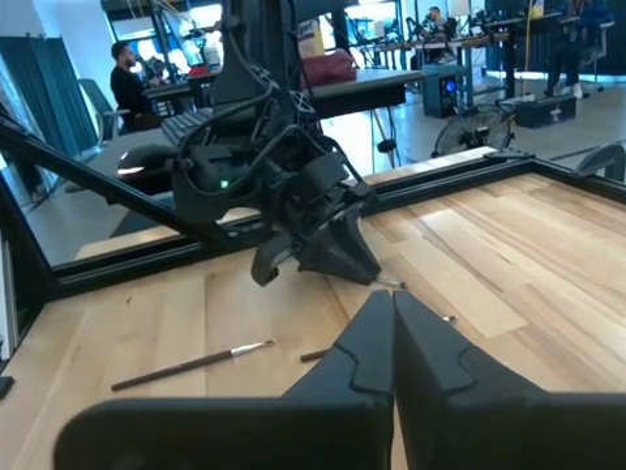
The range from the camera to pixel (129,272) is 57.0 cm.
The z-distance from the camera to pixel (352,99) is 95.7 cm.
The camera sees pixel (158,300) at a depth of 50.6 cm.
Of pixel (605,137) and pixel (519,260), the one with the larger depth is pixel (605,137).
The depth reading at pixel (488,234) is 50.0 cm.
